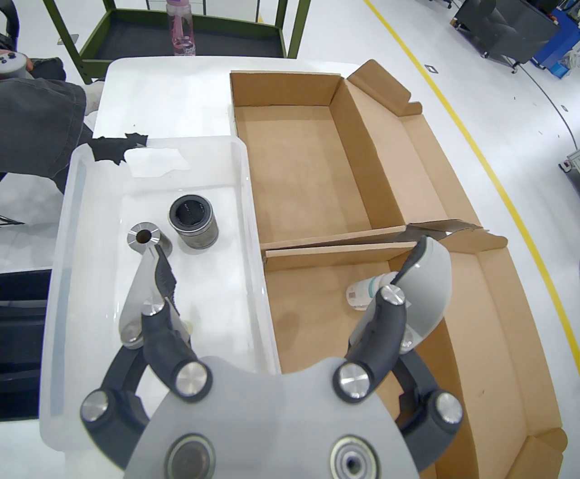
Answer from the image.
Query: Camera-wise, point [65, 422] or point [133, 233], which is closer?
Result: Point [65, 422].
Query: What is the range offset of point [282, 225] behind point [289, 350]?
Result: 6.4 cm.
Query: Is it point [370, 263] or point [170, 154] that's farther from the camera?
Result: Point [370, 263].
